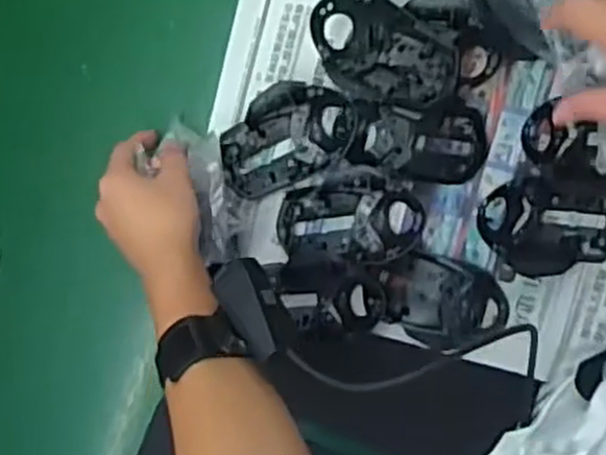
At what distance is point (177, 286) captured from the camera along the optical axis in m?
0.544

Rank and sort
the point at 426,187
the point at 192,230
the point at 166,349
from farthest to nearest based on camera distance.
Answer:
the point at 426,187
the point at 192,230
the point at 166,349

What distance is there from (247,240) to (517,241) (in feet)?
0.713

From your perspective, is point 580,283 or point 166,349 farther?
point 580,283

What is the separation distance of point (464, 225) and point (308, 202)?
12.8 centimetres

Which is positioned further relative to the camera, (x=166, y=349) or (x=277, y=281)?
(x=277, y=281)

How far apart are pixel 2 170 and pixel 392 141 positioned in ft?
1.128

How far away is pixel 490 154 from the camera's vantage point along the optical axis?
64.9 centimetres

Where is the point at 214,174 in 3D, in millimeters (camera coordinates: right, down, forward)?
(-66, -39, 593)

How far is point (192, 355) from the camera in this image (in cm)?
51.5

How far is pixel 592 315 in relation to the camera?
649 mm

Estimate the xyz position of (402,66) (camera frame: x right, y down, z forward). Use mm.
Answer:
(77, -125, 624)

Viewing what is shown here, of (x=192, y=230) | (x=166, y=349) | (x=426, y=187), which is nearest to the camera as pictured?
(x=166, y=349)

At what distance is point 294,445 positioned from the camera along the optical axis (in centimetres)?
48.3

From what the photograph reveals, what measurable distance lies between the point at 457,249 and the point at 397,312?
7.3 centimetres

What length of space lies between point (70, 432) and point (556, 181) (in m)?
0.521

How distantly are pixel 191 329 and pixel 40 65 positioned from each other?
1.017 feet

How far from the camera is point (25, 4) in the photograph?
2.249ft

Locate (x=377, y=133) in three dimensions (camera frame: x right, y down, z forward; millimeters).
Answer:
(58, -74, 627)

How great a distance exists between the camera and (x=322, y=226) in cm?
66.3

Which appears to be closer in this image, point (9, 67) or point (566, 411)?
point (566, 411)

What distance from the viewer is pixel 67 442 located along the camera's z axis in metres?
0.801

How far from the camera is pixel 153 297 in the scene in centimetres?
55.4
